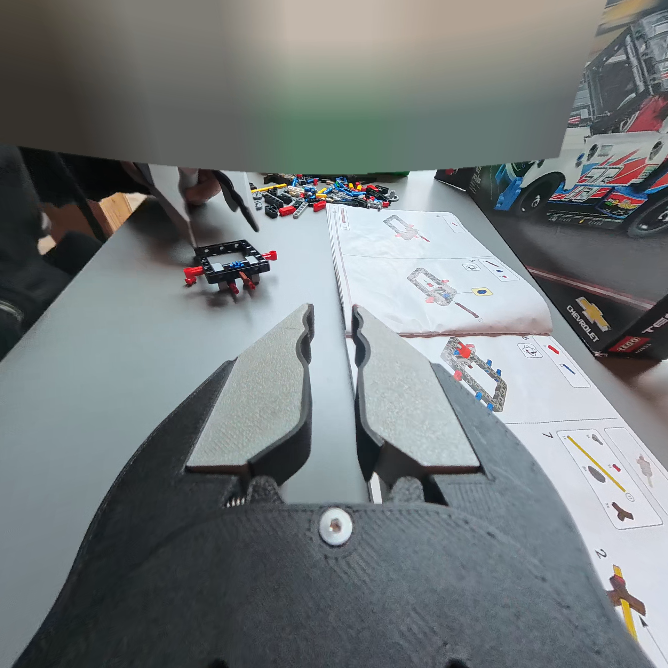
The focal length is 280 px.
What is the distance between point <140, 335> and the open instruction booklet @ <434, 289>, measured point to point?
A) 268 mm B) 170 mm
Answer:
A) 268 mm
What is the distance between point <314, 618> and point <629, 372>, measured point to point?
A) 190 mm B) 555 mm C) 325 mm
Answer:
C) 325 mm
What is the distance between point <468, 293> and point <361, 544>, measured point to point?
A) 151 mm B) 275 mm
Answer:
B) 275 mm
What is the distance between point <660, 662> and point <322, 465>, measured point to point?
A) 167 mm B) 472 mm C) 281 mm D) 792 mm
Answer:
A) 167 mm
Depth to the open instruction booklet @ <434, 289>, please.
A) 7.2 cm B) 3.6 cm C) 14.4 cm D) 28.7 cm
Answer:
D) 28.7 cm
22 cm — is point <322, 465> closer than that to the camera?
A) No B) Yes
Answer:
B) Yes
